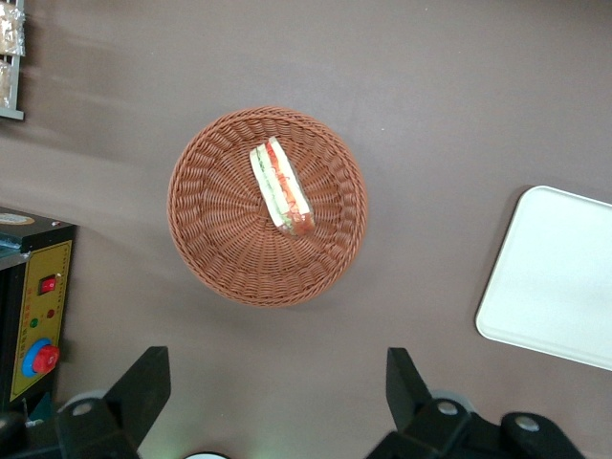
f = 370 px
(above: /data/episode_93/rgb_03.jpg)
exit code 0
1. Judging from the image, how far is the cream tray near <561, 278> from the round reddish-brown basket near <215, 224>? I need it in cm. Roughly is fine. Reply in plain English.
Looks like 57 centimeters.
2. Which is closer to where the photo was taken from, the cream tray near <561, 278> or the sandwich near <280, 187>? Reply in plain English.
I'd say the sandwich.
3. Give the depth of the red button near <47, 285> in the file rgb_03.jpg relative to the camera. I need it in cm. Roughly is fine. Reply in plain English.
That's 56 centimeters.
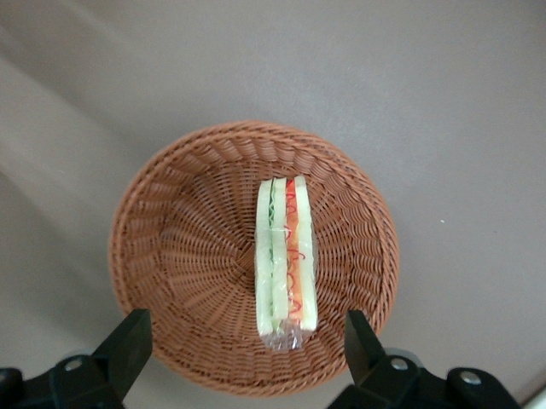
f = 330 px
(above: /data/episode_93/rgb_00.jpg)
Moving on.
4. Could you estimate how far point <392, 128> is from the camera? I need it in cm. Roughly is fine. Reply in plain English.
The camera is 35 centimeters from point <392, 128>.
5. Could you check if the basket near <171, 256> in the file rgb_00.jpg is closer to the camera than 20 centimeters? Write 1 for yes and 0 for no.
0
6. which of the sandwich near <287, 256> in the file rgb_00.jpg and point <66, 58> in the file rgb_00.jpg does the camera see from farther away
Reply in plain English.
Point <66, 58> in the file rgb_00.jpg, I'd say.
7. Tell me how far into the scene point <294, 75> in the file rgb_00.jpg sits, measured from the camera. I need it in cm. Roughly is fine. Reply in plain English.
It's about 34 centimeters away.
